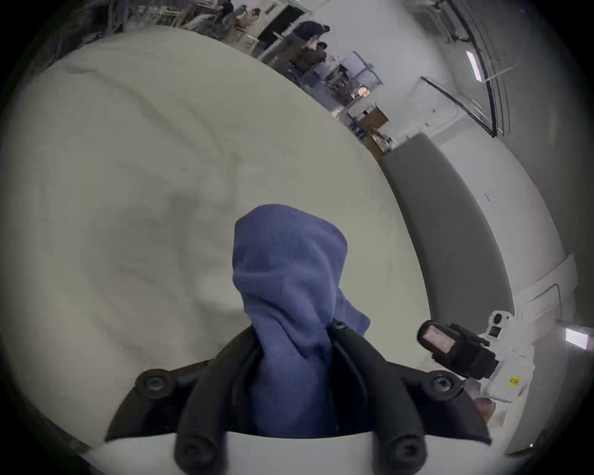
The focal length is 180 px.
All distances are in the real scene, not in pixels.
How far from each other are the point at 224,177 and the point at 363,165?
2.722ft

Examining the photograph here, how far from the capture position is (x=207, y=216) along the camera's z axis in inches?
7.79

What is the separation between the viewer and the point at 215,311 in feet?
0.53

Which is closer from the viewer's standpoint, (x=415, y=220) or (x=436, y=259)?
(x=436, y=259)

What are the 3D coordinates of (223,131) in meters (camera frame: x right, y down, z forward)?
(-0.137, -0.198, 0.270)

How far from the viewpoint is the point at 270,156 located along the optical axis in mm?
332

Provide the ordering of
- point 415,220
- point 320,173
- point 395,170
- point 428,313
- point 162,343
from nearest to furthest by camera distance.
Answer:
point 162,343 < point 320,173 < point 428,313 < point 415,220 < point 395,170

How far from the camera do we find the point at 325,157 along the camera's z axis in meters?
0.53

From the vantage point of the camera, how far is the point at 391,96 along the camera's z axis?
4.85 metres

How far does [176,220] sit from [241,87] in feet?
1.63

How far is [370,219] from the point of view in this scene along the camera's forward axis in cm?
56.4

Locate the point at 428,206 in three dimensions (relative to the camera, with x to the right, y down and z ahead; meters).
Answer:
(0.840, -0.201, 0.921)

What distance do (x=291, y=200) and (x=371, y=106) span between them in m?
6.48

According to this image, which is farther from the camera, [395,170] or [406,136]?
[406,136]

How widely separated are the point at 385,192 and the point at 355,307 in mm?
879

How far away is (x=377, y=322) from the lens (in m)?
0.35

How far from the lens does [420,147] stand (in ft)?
3.37

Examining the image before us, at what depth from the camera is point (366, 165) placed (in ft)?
3.01

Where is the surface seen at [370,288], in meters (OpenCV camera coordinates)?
(0.171, 0.120, 0.381)

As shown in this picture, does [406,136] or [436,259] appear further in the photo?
[406,136]

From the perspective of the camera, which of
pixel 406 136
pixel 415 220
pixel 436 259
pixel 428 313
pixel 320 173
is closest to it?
pixel 320 173

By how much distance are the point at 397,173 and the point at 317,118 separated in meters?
0.82

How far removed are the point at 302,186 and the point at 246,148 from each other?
5.53 inches
